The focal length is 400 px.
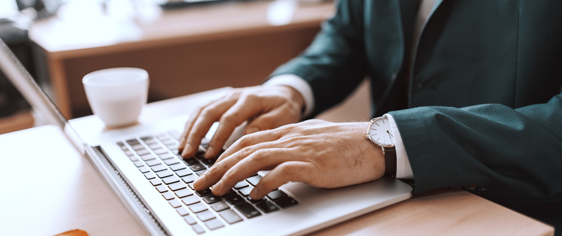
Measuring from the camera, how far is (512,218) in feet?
1.39

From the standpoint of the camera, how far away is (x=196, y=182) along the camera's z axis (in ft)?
1.50

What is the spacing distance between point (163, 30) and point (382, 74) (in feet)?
2.95

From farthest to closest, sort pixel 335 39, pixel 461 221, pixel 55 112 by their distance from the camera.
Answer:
pixel 335 39
pixel 55 112
pixel 461 221

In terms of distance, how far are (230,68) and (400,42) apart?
1272 mm

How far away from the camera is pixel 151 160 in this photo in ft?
1.81

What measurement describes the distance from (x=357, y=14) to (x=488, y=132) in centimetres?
62

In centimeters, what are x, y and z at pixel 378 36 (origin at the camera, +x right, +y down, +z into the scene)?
(23, -19, 94)

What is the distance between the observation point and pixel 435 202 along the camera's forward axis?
462 millimetres

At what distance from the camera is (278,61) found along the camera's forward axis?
2.14 m

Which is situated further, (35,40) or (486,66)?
(35,40)

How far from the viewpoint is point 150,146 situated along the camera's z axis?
0.61 m

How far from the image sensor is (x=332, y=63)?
0.93 meters

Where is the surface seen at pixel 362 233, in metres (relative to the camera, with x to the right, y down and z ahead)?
(0.08, 0.12, 0.40)

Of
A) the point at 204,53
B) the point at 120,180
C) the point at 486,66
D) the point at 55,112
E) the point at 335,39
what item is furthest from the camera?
the point at 204,53

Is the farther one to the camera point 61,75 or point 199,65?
point 199,65

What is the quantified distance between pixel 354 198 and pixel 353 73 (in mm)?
608

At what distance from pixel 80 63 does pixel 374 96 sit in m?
1.28

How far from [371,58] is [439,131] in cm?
54

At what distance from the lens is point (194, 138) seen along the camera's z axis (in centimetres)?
58

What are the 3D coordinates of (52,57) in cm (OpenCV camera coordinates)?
(-68, -18, 121)

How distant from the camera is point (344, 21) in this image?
1.05 metres

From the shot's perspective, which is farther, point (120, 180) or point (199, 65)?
point (199, 65)
